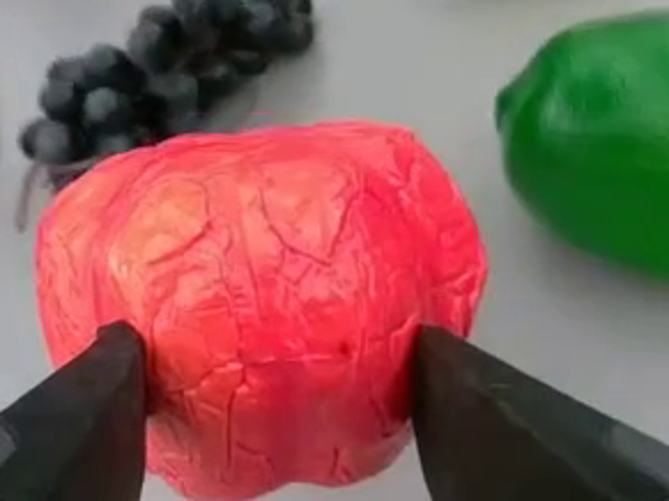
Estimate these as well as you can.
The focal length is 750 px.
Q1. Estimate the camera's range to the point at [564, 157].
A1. 21.2 cm.

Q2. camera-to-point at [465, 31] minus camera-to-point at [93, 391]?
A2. 23.2 cm.

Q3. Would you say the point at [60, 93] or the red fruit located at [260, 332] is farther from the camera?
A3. The point at [60, 93].

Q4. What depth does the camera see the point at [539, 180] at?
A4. 22.0 cm.

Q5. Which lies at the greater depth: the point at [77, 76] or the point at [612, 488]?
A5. The point at [77, 76].

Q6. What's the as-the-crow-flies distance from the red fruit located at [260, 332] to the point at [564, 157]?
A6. 13.8 cm.

